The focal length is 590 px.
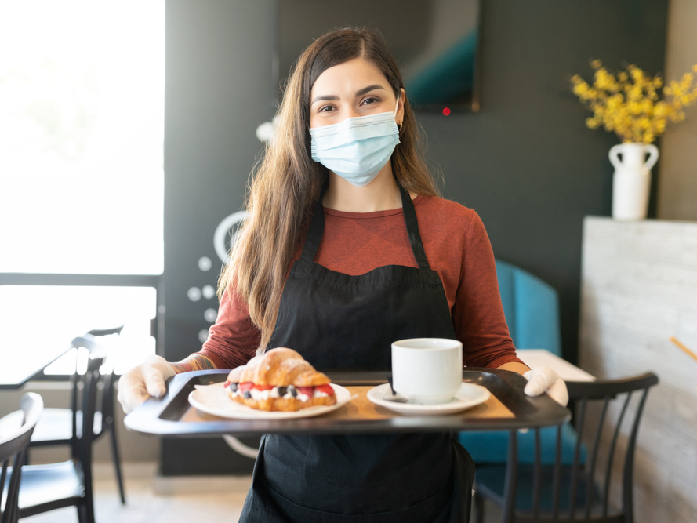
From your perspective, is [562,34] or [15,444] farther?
[562,34]

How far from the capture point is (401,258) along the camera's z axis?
116 centimetres

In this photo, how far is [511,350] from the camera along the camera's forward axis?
114 centimetres

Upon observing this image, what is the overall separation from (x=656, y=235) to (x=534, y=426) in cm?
196

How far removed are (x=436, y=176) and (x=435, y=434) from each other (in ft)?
6.64

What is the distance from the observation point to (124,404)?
0.86m

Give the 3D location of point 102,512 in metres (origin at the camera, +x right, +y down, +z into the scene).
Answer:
(-1.19, 1.21, 2.80)

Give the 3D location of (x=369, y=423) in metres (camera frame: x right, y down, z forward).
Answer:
(0.03, 0.21, 0.76)

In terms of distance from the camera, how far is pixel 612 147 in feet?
9.96

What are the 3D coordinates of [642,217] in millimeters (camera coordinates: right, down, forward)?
(1380, -206, 2778)

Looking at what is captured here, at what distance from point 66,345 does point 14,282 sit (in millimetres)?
850

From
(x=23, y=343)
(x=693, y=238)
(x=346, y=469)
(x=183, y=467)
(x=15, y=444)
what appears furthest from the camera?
(x=183, y=467)

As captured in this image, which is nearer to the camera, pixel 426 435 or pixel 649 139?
pixel 426 435

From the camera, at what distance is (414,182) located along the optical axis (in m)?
1.29

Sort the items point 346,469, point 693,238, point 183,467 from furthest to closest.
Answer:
1. point 183,467
2. point 693,238
3. point 346,469

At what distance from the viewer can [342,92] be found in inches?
46.1

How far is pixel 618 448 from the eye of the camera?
253cm

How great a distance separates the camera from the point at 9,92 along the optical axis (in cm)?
313

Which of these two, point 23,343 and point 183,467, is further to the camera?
point 183,467

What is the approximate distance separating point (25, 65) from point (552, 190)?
2862mm

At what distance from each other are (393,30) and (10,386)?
227 centimetres

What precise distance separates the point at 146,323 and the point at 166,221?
67cm

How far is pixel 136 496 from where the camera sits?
298cm
